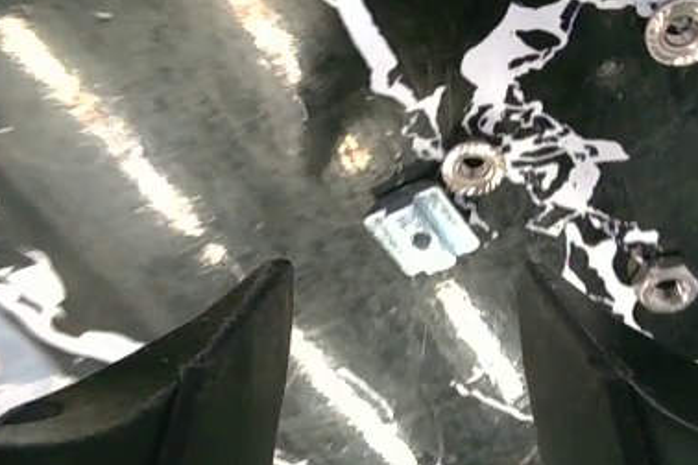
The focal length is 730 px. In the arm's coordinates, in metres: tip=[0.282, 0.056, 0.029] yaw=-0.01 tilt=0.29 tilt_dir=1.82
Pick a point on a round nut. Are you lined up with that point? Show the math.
Round nut: pixel (685, 30)
Going straight down, the gripper lands at: (408, 236)
Gap right in the picture ≈ 0.052 m
Gap up in the picture ≈ 0.048 m
Picture right, in the arm's axes = (cos(yaw), sin(yaw)) = (cos(-0.01), sin(-0.01)) = (1.000, -0.010)
Picture up, in the arm's axes = (-sin(yaw), cos(yaw)) = (0.010, 1.000)
Move = gap right × picture right + gap up × picture up = 0.052 × (1.000, -0.010) + 0.048 × (0.010, 1.000) = (0.052, 0.047) m
New position = tip + move = (0.282, 0.056) + (0.052, 0.047) = (0.334, 0.103) m
Distance to move = √(0.052² + 0.047²) = 0.070 m
Lined up (within 0.02 m)? 0.070 ≥ 0.02, so no
